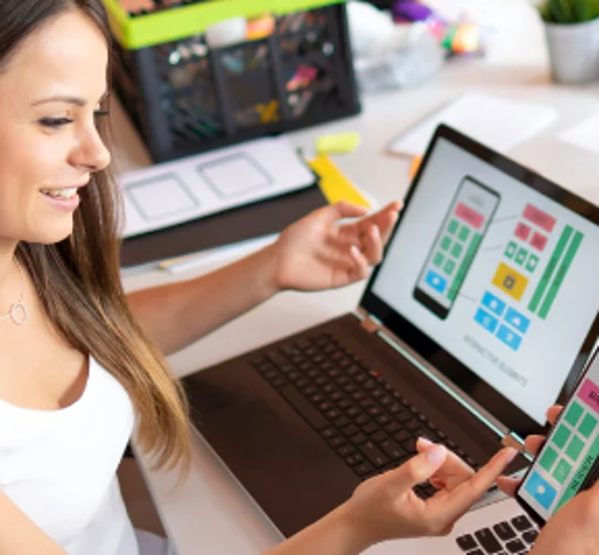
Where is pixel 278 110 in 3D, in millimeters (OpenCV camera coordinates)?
(-37, -286, 1960)

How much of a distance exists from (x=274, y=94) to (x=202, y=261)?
1.31ft

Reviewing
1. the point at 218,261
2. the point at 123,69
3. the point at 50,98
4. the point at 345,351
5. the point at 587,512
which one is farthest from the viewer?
the point at 123,69

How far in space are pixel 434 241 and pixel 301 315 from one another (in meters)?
0.24

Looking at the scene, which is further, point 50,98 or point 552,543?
point 50,98

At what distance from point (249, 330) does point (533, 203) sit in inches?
17.4

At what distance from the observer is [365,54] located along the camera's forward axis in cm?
211

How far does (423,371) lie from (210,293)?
30cm

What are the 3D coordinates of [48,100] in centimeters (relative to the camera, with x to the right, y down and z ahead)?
(-25, -18, 114)

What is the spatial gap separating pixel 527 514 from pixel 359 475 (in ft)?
0.61

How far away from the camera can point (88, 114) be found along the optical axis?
120 centimetres

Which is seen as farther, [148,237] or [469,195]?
[148,237]

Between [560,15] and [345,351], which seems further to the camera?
[560,15]

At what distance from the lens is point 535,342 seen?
120 centimetres

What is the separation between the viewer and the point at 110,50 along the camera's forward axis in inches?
49.9

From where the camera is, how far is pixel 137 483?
1.76 metres

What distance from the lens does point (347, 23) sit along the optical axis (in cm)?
193

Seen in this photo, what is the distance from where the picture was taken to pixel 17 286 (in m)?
1.28

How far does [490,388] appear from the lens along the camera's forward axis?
4.06 feet

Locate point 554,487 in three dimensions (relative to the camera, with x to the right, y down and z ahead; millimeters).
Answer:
(219, 182, 1010)

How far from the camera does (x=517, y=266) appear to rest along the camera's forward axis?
48.5 inches

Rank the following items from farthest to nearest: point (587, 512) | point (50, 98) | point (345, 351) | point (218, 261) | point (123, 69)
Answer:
point (123, 69), point (218, 261), point (345, 351), point (50, 98), point (587, 512)

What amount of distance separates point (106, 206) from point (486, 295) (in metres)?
0.45
